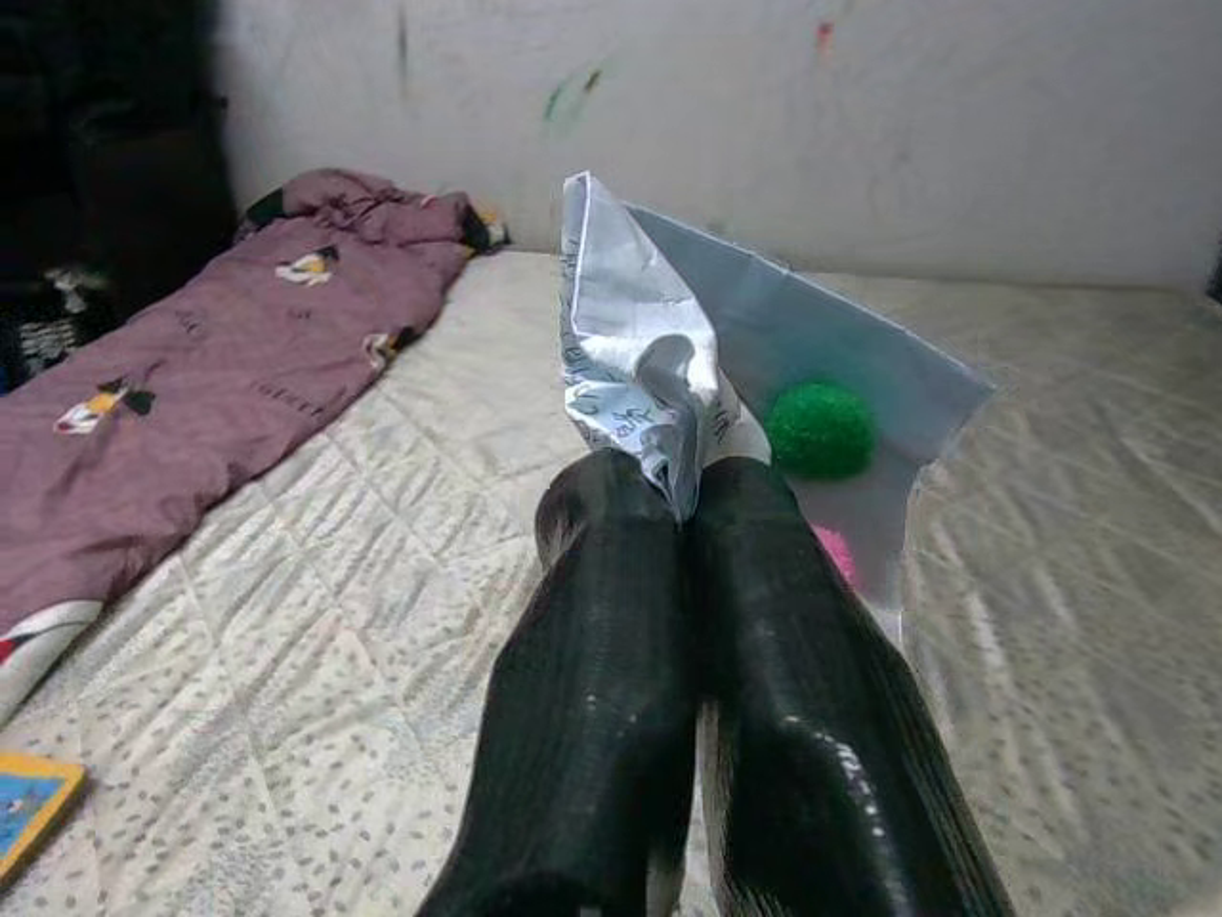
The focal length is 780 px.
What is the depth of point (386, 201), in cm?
140.7
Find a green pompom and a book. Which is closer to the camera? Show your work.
Green pompom: at (821, 428), depth ≈ 13.2 cm
Book: at (41, 788), depth ≈ 49.1 cm
Comparison: 13.2 < 49.1
Answer: green pompom
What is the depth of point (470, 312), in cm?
119.0
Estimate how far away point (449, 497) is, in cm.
77.8
